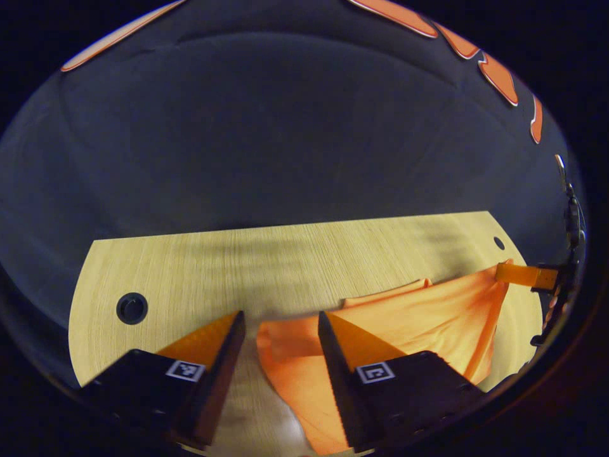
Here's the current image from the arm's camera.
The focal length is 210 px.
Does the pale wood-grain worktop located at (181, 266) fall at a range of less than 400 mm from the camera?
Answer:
yes
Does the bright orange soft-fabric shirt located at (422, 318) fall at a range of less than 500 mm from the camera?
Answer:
yes
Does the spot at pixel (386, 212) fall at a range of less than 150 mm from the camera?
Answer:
no
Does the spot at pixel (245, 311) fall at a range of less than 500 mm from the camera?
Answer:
yes
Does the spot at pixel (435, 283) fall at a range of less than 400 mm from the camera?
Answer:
yes
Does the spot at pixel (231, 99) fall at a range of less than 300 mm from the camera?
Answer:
yes
